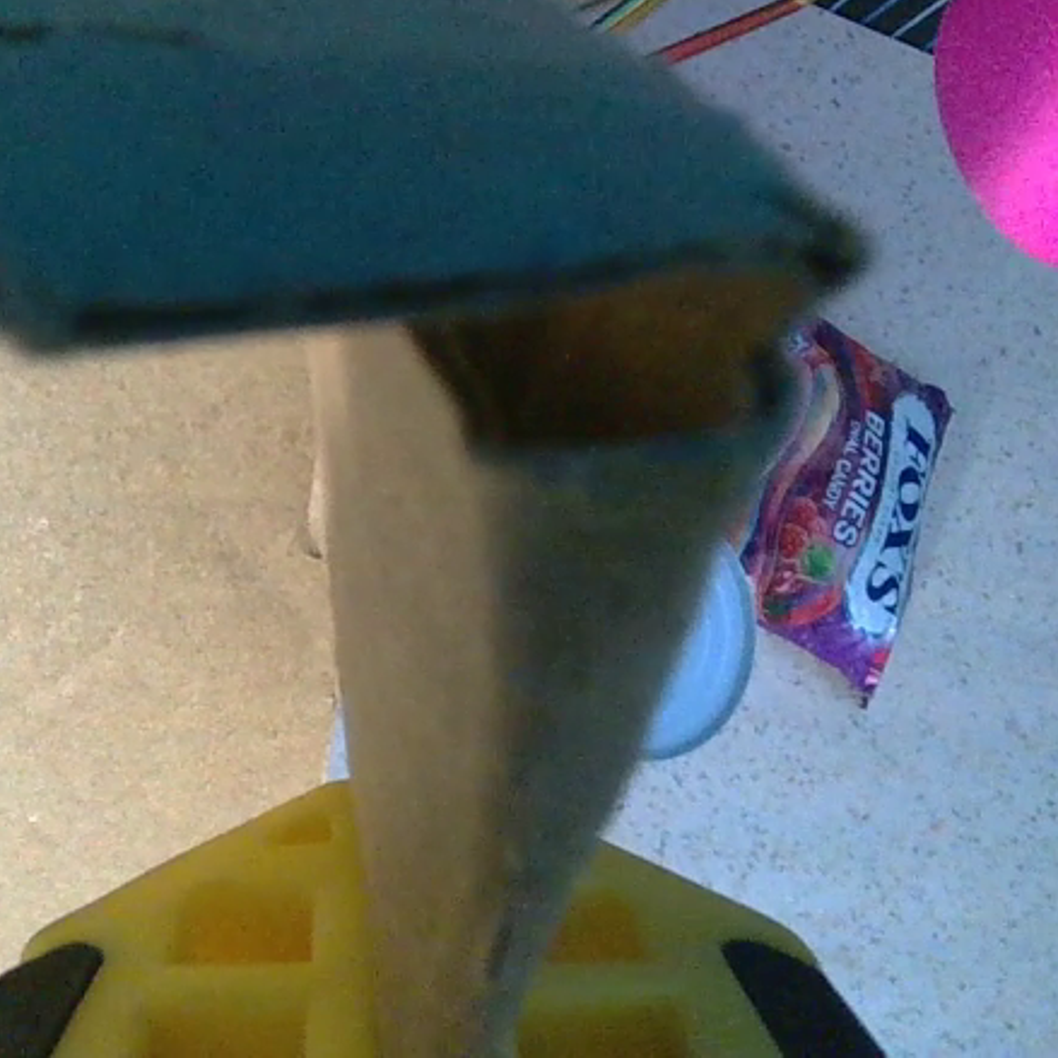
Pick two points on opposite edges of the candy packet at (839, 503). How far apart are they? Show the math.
Real span: about 11.4 cm
Endpoints: (804, 647), (876, 357)
Apparent span = sqrt((876 - 804)^2 + (647 - 357)^2) = 299 px
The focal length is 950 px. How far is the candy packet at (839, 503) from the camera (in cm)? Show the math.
Depth = focal length * real span / apparent span = 950 * 11.4 / 299 = 36.2 cm
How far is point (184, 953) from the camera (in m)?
0.065
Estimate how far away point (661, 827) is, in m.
0.332
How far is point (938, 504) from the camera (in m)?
0.400
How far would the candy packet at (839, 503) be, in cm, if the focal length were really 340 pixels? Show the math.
Depth = focal length * real span / apparent span = 340 * 11.4 / 299 = 13.0 cm
